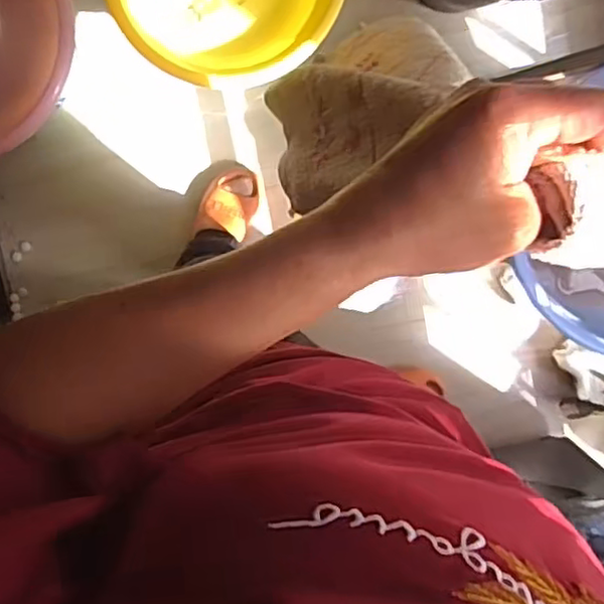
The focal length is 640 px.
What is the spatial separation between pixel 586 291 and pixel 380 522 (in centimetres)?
99.6

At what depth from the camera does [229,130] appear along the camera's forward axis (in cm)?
124.1

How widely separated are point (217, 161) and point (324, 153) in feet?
2.70

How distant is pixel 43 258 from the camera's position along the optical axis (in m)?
1.25

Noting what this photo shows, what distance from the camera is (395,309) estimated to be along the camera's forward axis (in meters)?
1.36

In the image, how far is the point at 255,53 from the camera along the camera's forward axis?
976 mm

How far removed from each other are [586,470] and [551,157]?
1188mm

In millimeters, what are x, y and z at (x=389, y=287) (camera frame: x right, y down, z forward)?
(57, -12, 460)

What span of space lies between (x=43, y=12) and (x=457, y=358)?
102.3 centimetres

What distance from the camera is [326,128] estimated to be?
460mm

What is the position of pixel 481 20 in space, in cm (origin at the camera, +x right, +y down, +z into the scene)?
(33.6, -54.2, 125.1)

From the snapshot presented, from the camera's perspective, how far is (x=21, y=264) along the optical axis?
1.25m

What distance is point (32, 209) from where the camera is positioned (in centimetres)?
123.2

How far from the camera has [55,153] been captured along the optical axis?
120.6 cm

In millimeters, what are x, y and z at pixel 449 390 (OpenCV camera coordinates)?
(289, 172, 1399)

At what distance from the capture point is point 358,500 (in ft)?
0.70
